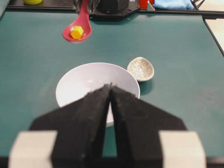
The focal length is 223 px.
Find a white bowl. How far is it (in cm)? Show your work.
Location: (80, 84)
Edges: (56, 87), (134, 78)
Apparent size = √((134 - 56)² + (87 - 78)²) = 79 px
Real size ≈ 15.7 cm
Distance = focal length × real size / apparent size = 223 × 15.7 / 79 = 44.3 cm
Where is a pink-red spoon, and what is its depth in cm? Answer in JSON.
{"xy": [83, 19], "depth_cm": 32.8}
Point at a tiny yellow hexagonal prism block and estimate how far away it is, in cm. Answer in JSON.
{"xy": [77, 32], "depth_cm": 32.1}
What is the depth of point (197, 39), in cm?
66.6
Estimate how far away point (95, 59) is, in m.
0.583
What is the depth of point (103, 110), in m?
0.096
